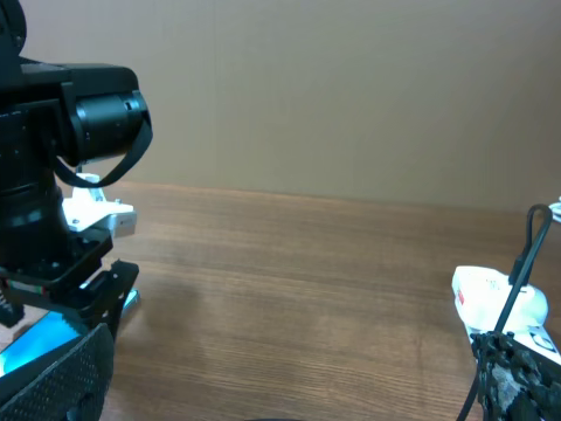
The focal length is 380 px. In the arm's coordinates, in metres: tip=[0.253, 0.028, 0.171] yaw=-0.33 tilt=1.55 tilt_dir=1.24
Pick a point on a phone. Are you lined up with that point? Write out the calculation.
Phone: pixel (49, 333)
Going straight down, the gripper lands: below the picture
Offset right in the picture ≈ -0.212 m
Offset up in the picture ≈ 0.179 m
Picture right, in the arm's axes = (cos(yaw), sin(yaw)) = (cos(-0.33), sin(-0.33)) = (0.946, -0.324)
Picture up, in the arm's axes = (-sin(yaw), cos(yaw)) = (0.324, 0.946)
Move = offset right × picture right + offset up × picture up = -0.212 × (0.946, -0.324) + 0.179 × (0.324, 0.946) = (-0.143, 0.238) m
Target = tip + move = (0.253, 0.028) + (-0.143, 0.238) = (0.110, 0.266) m
Length of the move = √((-0.143)² + 0.238²) = 0.278 m
Lined up (within 0.02 m)? 0.278 ≥ 0.02, so no
